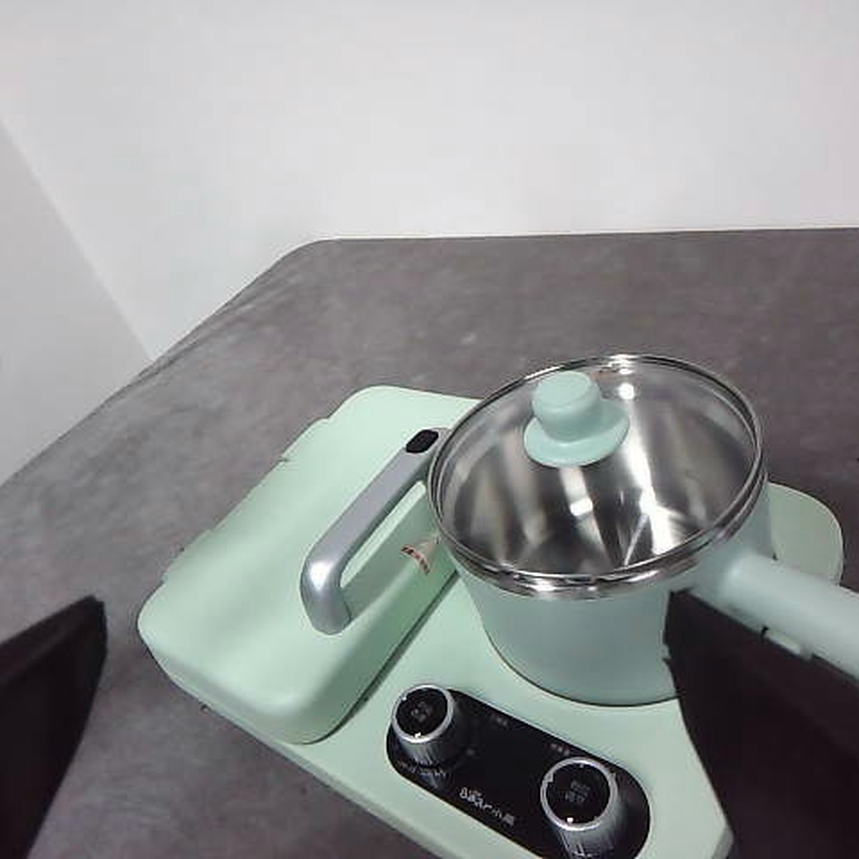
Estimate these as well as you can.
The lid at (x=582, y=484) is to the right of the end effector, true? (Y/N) Y.
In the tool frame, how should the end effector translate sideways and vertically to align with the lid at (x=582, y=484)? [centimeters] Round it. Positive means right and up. (10, -10)
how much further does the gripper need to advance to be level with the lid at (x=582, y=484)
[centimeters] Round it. 26
